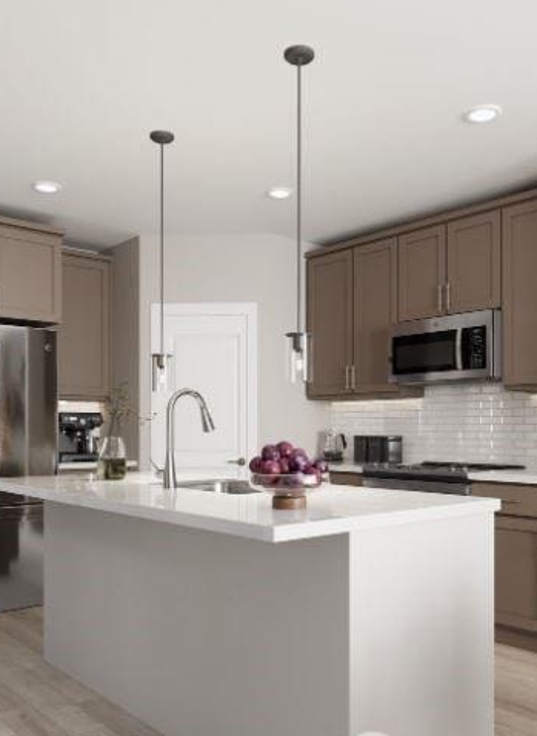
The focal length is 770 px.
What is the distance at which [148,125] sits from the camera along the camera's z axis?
143 inches

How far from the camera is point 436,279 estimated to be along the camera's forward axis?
4.90 metres

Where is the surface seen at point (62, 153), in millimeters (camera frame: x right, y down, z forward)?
(-1075, -1121, 4013)

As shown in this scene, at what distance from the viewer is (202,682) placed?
280 cm

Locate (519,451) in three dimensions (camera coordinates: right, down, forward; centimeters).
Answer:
(155, 52, 474)

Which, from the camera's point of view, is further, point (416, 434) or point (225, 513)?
point (416, 434)

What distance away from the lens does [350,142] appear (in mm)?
3844

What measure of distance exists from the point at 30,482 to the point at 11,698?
913 millimetres

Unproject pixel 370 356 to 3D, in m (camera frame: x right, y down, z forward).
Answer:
(0.71, -0.08, 5.39)

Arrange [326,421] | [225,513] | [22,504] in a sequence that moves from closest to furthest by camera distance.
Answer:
[225,513], [22,504], [326,421]

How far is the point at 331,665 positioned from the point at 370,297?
3.45 metres

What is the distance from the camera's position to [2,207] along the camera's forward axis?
16.3 feet

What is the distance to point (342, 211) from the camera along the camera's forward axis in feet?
16.7

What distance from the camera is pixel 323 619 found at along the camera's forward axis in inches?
90.2

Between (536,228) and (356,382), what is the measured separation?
5.72 ft

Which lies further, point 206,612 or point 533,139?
point 533,139

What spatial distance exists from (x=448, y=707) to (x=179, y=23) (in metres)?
2.49

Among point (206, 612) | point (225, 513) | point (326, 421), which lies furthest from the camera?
point (326, 421)

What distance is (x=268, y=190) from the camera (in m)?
4.65

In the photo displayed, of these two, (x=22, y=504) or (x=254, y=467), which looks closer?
(x=254, y=467)

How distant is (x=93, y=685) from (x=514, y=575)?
85.6 inches

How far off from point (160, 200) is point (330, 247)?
1522 mm

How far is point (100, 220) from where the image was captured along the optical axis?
5.32 m
